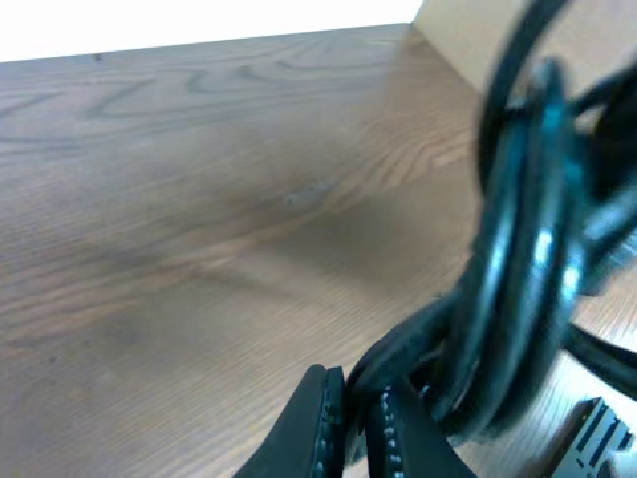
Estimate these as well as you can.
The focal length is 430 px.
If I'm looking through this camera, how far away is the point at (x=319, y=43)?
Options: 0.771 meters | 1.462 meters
0.771 meters
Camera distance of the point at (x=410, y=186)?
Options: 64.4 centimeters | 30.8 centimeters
64.4 centimeters
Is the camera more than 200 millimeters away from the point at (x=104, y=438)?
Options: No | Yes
Yes
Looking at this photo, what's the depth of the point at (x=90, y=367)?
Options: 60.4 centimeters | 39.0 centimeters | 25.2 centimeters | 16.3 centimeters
39.0 centimeters
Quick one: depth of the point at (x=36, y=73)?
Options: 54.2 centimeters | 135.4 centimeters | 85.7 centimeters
54.2 centimeters
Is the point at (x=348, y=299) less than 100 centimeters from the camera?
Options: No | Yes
Yes
